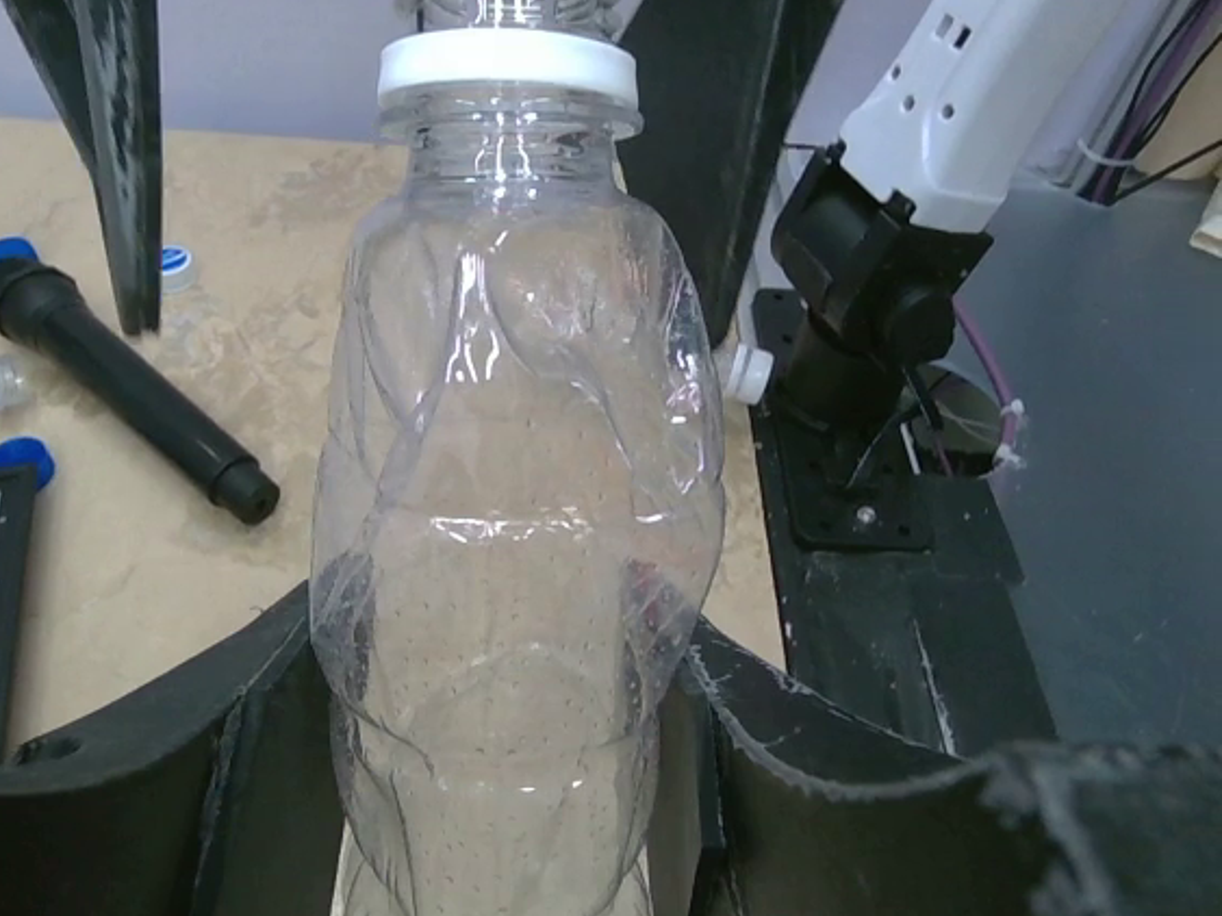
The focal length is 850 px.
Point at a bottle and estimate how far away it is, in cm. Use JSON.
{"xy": [519, 504], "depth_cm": 8.6}
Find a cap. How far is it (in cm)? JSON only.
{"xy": [22, 450], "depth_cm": 42.5}
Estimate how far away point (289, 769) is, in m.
0.097
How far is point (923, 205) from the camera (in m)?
0.346
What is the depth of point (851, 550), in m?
0.422
